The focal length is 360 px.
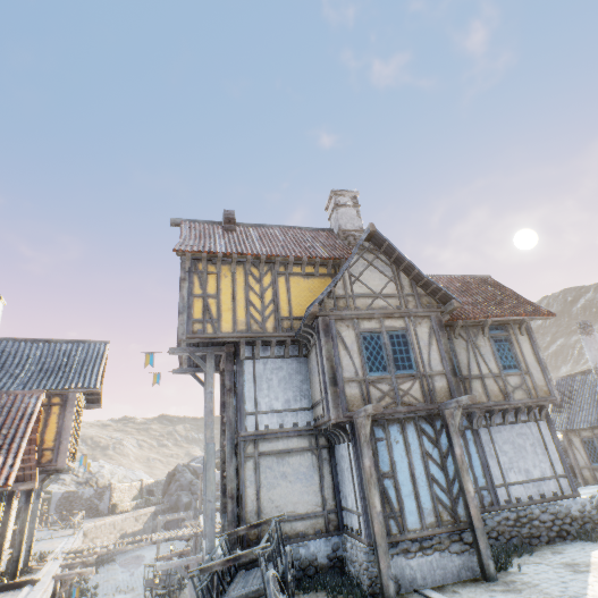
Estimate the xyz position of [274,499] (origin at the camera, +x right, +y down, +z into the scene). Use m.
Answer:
(-0.71, 5.90, 10.91)

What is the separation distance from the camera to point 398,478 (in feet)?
32.2

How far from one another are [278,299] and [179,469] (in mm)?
48233

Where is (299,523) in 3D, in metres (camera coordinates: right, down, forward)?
(0.02, 6.55, 10.81)

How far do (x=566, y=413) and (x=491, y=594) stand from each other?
17.2 m

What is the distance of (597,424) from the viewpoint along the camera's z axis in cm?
1870

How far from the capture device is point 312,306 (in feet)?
34.8

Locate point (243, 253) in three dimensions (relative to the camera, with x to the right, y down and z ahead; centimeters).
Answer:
(-195, -162, 1292)

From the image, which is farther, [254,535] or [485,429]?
[485,429]

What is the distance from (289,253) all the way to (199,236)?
374cm

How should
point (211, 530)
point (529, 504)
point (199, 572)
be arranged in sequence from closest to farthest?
1. point (199, 572)
2. point (211, 530)
3. point (529, 504)

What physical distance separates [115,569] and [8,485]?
2826cm

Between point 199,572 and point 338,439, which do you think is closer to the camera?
point 199,572

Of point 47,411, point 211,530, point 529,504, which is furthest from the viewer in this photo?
point 47,411

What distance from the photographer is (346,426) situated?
34.8 feet

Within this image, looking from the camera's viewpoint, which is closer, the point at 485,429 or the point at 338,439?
the point at 338,439

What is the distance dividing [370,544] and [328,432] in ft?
9.86

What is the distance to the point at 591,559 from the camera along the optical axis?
30.3ft

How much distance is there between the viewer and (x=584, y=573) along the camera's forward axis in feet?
27.7

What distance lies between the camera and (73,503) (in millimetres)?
40806

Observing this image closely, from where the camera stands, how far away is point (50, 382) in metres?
16.5

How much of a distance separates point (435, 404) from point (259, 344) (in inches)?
228

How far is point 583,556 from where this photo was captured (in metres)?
9.54
